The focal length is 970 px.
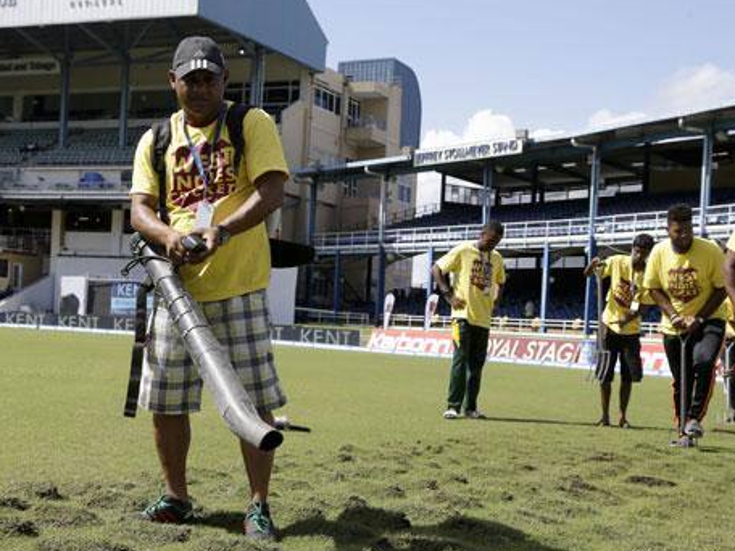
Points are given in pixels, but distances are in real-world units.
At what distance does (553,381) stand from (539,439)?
9546mm

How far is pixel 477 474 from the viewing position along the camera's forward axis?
6056 mm

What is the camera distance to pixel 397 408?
1060 cm

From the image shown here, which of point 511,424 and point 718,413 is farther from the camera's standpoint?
point 718,413

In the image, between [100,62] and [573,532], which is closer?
[573,532]

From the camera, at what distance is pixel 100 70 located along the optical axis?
5769 cm

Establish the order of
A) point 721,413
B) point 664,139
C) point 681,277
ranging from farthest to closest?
point 664,139
point 721,413
point 681,277

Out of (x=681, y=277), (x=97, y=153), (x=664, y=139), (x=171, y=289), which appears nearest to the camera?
(x=171, y=289)

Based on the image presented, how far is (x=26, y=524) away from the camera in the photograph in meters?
3.93

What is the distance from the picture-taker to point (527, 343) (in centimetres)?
2511

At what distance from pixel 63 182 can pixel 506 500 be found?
1913 inches

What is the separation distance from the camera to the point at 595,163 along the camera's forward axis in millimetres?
39002

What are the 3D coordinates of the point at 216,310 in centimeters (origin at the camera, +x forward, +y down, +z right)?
(437, 16, -68)

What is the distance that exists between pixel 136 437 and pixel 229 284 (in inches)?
124

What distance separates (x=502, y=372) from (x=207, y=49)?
15.7 metres

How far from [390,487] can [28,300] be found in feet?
152

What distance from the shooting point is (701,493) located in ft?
19.2

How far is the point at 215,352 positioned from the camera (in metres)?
3.86

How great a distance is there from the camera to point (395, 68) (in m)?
63.6

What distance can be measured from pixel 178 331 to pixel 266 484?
794 millimetres

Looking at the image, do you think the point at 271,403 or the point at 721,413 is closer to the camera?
the point at 271,403

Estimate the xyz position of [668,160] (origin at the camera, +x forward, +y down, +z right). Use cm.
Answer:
(4655, -537, 1399)

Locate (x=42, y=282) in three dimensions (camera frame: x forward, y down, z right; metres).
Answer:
(49.46, 0.37, -16.79)
